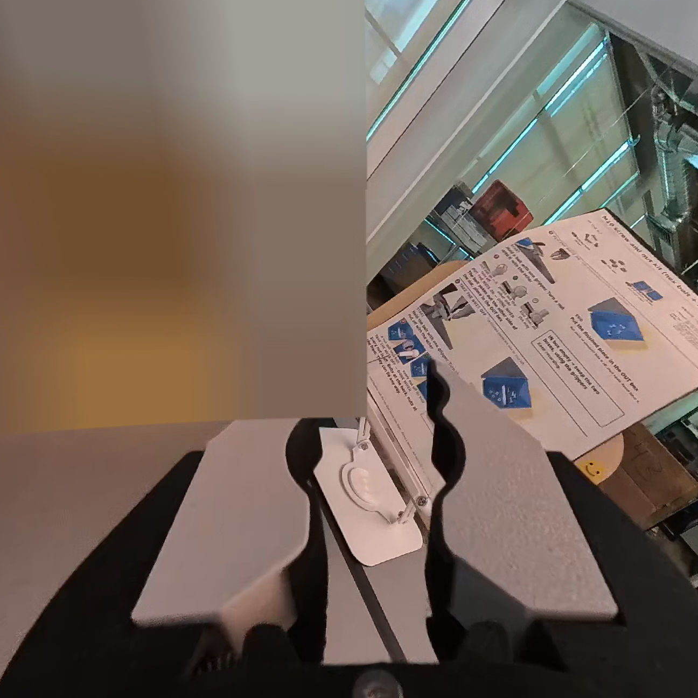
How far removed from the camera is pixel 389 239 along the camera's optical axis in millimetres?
3853

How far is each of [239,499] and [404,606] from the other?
0.546 m

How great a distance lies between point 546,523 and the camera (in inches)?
2.75

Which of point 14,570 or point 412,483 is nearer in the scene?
point 14,570

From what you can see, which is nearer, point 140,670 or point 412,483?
point 140,670

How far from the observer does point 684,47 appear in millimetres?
2478

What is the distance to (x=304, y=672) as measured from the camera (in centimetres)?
4.9

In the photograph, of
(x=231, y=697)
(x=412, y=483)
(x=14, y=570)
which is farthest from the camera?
(x=412, y=483)

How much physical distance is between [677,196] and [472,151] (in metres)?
3.062

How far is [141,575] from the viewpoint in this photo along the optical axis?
0.067 metres

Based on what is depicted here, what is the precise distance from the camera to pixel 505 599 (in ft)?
0.192

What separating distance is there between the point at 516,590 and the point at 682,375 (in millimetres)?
506

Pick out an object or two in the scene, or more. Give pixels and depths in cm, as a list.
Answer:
- illustrated instruction sheet [566,356]: 48.3 cm
- white stand [370,512]: 60.8 cm

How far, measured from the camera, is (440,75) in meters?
3.371

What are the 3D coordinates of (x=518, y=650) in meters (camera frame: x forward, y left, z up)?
(0.059, -0.026, -0.046)

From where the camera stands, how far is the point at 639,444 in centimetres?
226.7

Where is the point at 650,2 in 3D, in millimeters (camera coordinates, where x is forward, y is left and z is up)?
(2657, -1784, 1988)

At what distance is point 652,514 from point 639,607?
2.804 metres
